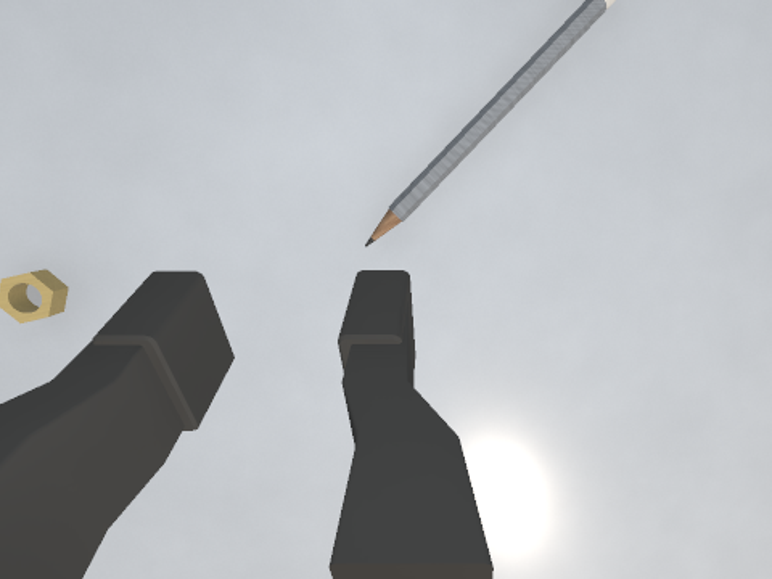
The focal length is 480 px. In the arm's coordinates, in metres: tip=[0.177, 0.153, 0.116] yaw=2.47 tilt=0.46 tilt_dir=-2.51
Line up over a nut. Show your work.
Nut: at (20, 298)
Going straight down, the gripper lands at: (338, 260)
Offset right in the image ≈ -0.109 m
Offset up in the image ≈ -0.010 m
Image right, in the arm's axes = (cos(yaw), sin(yaw)) = (cos(2.47), sin(2.47)) = (-0.783, 0.622)
Image up, in the arm's axes = (-sin(yaw), cos(yaw)) = (-0.622, -0.783)
Move = offset right * image right + offset up * image up = -0.109 * (-0.783, 0.622) + (-0.010) * (-0.622, -0.783) = (0.092, -0.060) m
Goal = tip + move = (0.177, 0.153) + (0.092, -0.060) = (0.269, 0.093) m
Length of the move = sqrt(0.092^2 + (-0.060)^2) = 0.110 m
Lined up before the move (within 0.02 m)? 0.110 >= 0.02, so no
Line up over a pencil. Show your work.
Pencil: at (491, 114)
Going straight down, the gripper lands at: (338, 260)
Offset right in the image ≈ 0.057 m
Offset up in the image ≈ 0.053 m
Image right, in the arm's axes = (cos(yaw), sin(yaw)) = (cos(2.47), sin(2.47)) = (-0.783, 0.622)
Image up, in the arm's axes = (-sin(yaw), cos(yaw)) = (-0.622, -0.783)
Move = offset right * image right + offset up * image up = 0.057 * (-0.783, 0.622) + 0.053 * (-0.622, -0.783) = (-0.078, -0.006) m
Goal = tip + move = (0.177, 0.153) + (-0.078, -0.006) = (0.099, 0.147) m
Length of the move = sqrt((-0.078)^2 + (-0.006)^2) = 0.078 m
Lined up before the move (within 0.02 m)? 0.078 >= 0.02, so no
